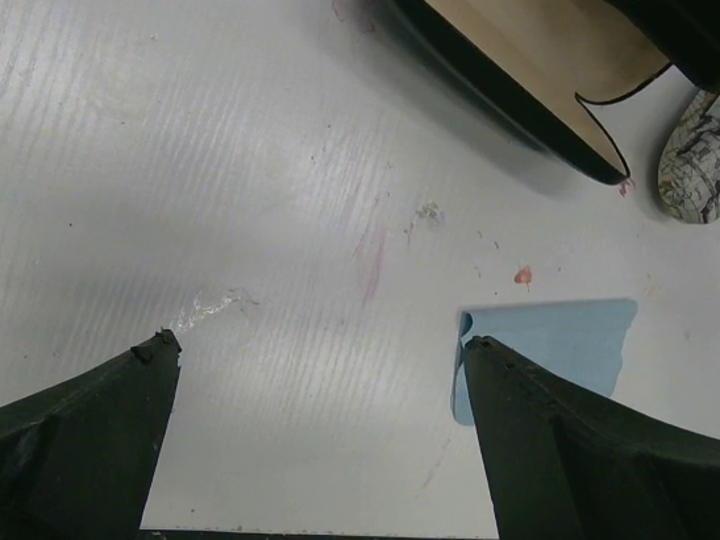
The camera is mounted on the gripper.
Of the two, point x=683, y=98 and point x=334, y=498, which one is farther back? Point x=683, y=98
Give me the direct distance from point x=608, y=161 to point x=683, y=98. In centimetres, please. 14.2 centimeters
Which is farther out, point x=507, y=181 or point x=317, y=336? Point x=507, y=181
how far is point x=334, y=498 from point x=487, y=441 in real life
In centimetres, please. 15.1 centimeters
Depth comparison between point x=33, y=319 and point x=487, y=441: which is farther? Point x=33, y=319
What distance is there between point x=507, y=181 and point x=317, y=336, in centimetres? 12.8 centimeters
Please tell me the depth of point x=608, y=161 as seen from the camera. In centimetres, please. 23.3 centimeters
